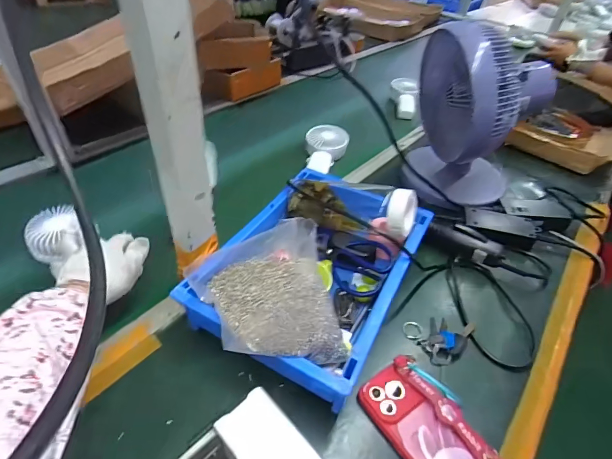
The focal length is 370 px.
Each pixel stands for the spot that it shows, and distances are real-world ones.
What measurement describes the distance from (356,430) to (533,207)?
0.486 metres

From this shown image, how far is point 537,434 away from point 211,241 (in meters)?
0.424

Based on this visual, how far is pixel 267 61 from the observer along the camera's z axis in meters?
0.942

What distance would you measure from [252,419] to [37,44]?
93.9 centimetres

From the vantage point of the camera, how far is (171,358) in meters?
0.433

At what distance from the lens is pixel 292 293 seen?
1.243ft

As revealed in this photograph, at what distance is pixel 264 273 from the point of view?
1.293ft

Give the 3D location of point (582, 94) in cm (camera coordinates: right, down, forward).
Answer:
(72.1, -35.3, 95.8)

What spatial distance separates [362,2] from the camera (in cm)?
173.8

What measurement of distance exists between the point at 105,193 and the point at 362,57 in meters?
0.916

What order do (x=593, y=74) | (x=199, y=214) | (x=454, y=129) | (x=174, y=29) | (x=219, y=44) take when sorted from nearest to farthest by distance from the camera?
(x=174, y=29), (x=199, y=214), (x=454, y=129), (x=219, y=44), (x=593, y=74)

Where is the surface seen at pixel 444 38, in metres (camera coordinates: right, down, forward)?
(0.212, -0.292, 0.561)

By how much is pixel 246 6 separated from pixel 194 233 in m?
1.227

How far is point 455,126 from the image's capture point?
56.7cm

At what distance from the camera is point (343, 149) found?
0.770 metres

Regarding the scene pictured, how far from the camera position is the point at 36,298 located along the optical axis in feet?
1.135

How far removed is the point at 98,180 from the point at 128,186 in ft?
0.180

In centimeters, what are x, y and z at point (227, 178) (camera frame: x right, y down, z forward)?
(-15.6, -10.1, 72.6)

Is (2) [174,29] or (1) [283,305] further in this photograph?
(1) [283,305]

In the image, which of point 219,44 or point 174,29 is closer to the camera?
point 174,29

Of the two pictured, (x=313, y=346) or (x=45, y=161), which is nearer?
(x=313, y=346)

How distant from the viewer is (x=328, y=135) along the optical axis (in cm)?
77.0

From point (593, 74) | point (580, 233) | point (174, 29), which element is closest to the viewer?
point (174, 29)
